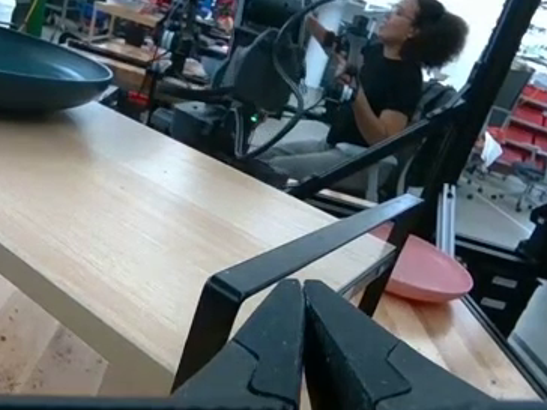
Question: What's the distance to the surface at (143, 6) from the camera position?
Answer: about 216.7cm

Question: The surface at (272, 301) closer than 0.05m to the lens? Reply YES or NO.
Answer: NO

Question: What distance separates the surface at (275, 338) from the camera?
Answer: about 7.4cm

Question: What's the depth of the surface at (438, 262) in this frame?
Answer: about 67.9cm

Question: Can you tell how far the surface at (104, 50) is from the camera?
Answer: about 194.9cm

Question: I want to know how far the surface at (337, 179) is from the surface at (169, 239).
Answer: about 60.3cm

